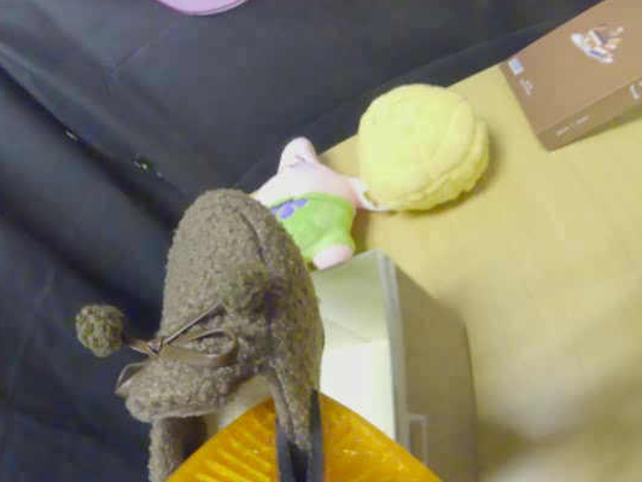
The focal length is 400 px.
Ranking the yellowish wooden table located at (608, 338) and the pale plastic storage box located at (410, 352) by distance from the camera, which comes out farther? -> yellowish wooden table
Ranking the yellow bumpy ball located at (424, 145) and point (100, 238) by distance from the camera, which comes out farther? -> point (100, 238)
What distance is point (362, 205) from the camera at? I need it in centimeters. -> 50.2
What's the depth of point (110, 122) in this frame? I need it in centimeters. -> 66.3
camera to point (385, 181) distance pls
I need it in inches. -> 16.8
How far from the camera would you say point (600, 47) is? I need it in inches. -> 12.7
